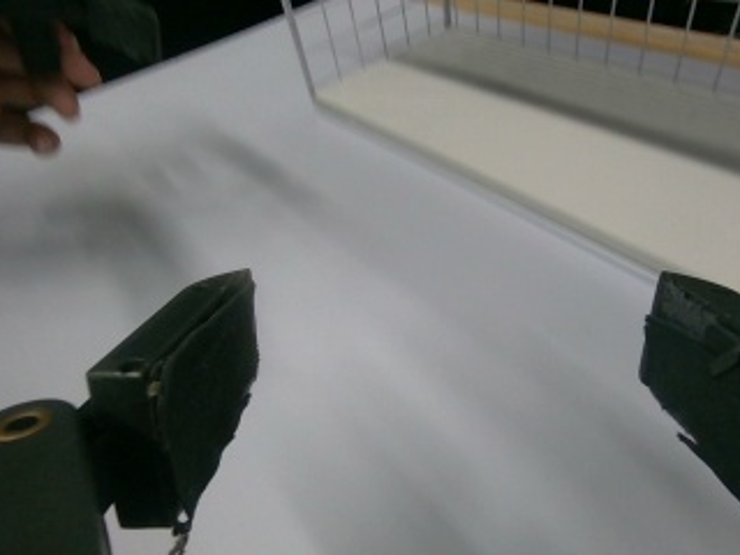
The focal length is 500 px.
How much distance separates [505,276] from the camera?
0.247 meters

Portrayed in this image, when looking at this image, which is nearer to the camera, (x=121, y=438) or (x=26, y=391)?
(x=121, y=438)

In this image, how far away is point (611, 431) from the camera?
0.597ft

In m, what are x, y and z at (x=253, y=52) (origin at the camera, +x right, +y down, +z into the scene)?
(-0.122, -0.238, 0.537)

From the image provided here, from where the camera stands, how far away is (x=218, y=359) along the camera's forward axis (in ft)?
0.260

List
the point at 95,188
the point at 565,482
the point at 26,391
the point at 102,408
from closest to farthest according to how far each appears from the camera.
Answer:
the point at 102,408 → the point at 565,482 → the point at 26,391 → the point at 95,188

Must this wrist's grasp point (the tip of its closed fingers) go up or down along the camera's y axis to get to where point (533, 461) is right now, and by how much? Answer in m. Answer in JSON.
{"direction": "down", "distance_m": 0.059}

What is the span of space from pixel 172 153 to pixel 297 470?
0.969ft

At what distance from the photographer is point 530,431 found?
0.188 m

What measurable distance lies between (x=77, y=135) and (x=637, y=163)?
1.479 ft

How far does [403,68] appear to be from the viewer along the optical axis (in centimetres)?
40.8

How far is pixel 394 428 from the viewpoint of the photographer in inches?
7.84

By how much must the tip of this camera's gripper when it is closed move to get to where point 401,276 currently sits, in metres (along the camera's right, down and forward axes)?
(0.001, -0.009, 0.148)

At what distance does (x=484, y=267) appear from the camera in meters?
0.254

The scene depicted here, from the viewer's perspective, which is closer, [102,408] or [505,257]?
[102,408]

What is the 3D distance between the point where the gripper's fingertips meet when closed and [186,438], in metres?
0.060

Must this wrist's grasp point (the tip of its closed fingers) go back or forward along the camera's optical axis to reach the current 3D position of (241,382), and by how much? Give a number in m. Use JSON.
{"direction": "back", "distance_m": 0.025}

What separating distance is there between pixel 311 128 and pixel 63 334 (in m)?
0.221

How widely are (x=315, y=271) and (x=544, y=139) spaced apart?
159 millimetres

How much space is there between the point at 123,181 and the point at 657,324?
0.383 meters

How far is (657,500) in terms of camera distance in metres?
0.162

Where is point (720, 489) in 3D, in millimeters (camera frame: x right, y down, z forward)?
(118, 71, 161)

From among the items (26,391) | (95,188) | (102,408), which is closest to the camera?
(102,408)

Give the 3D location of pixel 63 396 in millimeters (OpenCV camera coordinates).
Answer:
(-142, 56, 241)

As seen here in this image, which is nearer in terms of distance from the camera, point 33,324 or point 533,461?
point 533,461

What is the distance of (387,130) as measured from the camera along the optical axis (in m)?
0.345

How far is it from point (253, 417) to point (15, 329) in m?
0.162
